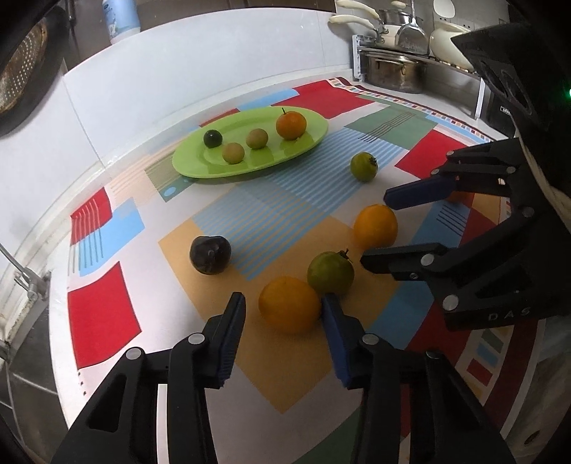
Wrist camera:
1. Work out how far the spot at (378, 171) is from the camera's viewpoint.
About 20.9 cm from the camera.
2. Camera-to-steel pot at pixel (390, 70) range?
40.7 cm or so.
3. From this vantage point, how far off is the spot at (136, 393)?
The spot at (136, 393) sits about 4.6 cm away.
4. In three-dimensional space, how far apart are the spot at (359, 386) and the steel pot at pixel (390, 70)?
The distance is about 68.2 cm.
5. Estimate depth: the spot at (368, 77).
The camera is 49.3 cm from the spot at (368, 77).
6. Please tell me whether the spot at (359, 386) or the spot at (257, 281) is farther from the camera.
The spot at (257, 281) is the farther one.
